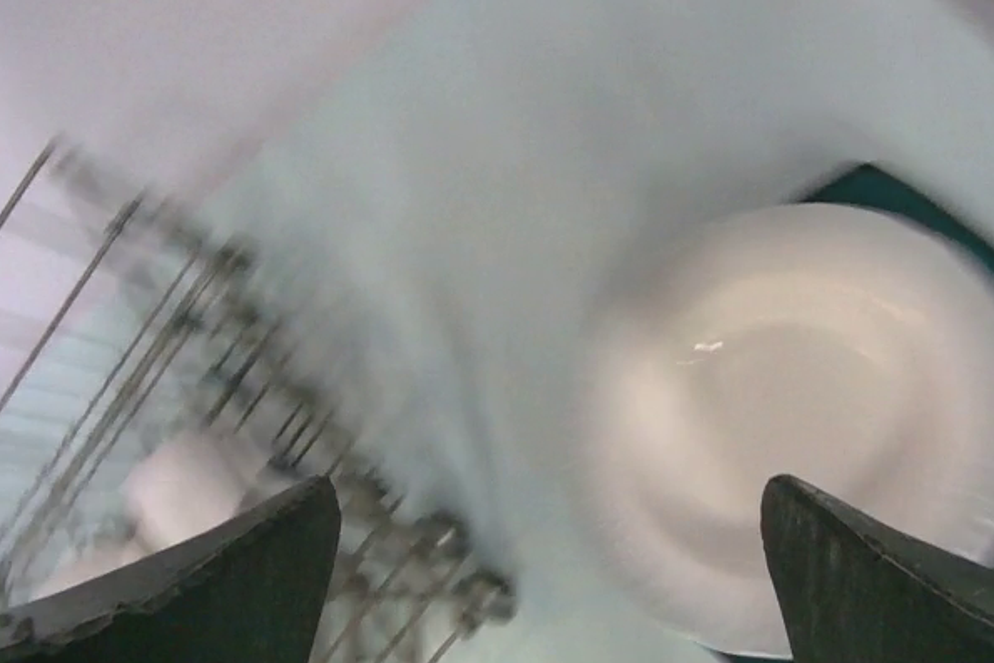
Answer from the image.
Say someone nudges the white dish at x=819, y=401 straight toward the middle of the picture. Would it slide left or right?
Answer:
left
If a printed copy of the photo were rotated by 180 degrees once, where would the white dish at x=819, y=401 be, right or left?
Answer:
left
